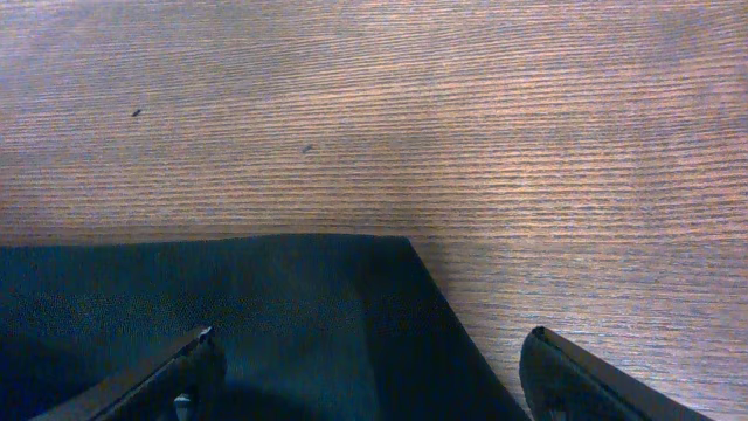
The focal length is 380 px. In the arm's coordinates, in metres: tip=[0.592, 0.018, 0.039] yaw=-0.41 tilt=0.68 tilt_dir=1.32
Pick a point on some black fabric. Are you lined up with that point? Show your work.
Black fabric: at (344, 338)
Going straight down, the gripper lands at: (383, 336)
Gap right in the image ≈ -0.013 m
Gap up in the image ≈ 0.000 m
Image right, in the arm's axes = (cos(yaw), sin(yaw)) = (cos(-0.41), sin(-0.41)) = (0.917, -0.399)
Image up, in the arm's axes = (-sin(yaw), cos(yaw)) = (0.399, 0.917)
Move = gap right × image right + gap up × image up = -0.013 × (0.917, -0.399) + 0.000 × (0.399, 0.917) = (-0.012, 0.005) m
Goal = tip + move = (0.592, 0.018) + (-0.012, 0.005) = (0.580, 0.023) m
Length of the move = √((-0.012)² + 0.005²) = 0.013 m
Lined up (within 0.02 m)? 0.013 < 0.02, so yes
